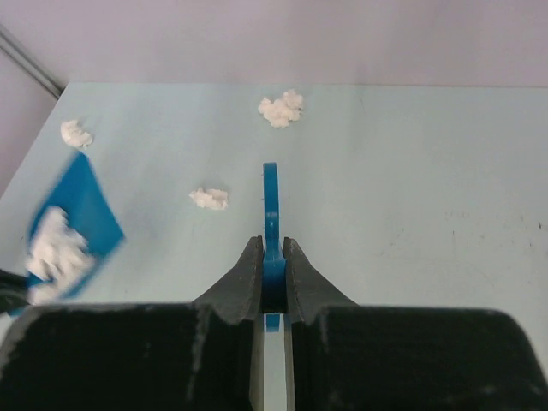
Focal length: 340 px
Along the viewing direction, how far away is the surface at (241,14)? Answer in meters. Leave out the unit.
0.53
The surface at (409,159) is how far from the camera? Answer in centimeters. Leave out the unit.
51
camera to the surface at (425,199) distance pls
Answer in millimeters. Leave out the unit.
479
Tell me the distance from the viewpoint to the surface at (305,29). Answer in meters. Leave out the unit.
0.53
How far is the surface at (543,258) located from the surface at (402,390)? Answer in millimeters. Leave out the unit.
512
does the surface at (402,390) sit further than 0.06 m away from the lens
no
